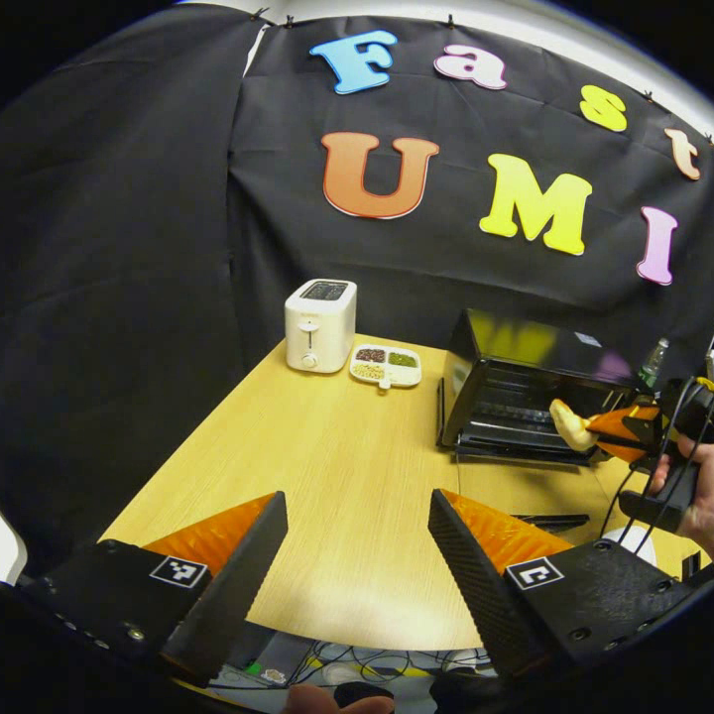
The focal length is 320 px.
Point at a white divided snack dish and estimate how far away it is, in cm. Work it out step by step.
Pixel: (387, 363)
Edges: (350, 364), (422, 371)
Apparent span = sqrt((422 - 350)**2 + (371 - 364)**2) = 72 px
Actual span ~ 15.1 cm
Distance = focal length * actual span / apparent span = 320 * 15.1 / 72 = 67.1 cm
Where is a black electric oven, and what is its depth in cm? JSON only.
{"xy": [529, 397], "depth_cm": 52.9}
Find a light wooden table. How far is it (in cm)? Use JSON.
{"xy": [319, 497], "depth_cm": 37.4}
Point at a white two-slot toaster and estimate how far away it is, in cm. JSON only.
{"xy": [319, 310], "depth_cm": 54.3}
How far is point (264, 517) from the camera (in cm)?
11.5
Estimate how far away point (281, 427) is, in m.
0.479
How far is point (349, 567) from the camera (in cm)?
28.7
